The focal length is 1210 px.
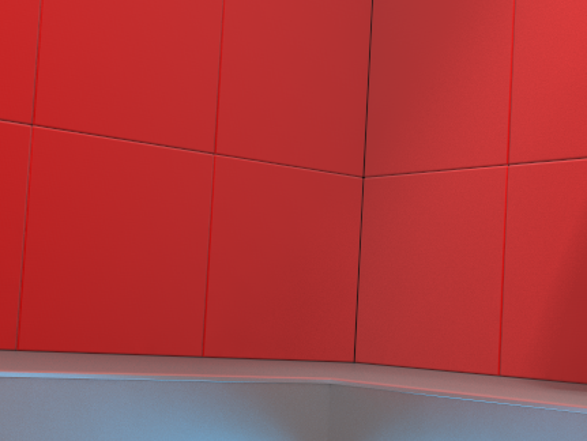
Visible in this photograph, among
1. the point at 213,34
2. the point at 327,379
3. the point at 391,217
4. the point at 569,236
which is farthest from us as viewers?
the point at 391,217

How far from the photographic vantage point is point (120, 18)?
2.81 m

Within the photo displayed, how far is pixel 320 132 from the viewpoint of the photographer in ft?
10.5

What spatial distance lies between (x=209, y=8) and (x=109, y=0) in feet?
0.93

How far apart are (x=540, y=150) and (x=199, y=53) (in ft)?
2.77

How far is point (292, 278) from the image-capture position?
312cm

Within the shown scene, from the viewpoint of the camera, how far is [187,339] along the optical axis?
9.52ft

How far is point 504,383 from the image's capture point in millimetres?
2469

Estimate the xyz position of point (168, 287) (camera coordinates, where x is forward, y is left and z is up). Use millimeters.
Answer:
(2871, 300, -161)

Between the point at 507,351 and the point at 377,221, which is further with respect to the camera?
the point at 377,221

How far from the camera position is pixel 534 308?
280 cm

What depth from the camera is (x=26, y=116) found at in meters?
2.64

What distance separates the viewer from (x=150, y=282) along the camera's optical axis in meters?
2.84

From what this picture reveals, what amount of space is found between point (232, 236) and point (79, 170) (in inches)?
18.0

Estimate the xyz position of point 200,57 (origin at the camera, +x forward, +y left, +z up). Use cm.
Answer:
(295, 23, 40)

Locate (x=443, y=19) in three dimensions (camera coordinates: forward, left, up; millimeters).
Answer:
(3113, -381, 512)

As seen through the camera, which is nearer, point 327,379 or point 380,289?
point 327,379

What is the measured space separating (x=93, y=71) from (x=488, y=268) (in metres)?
1.04

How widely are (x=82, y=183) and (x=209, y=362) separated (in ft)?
1.66

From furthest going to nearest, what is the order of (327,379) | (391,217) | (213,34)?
(391,217), (213,34), (327,379)

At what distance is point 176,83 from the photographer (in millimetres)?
2904

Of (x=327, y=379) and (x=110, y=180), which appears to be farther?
(x=110, y=180)

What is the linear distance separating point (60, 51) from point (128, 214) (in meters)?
0.41
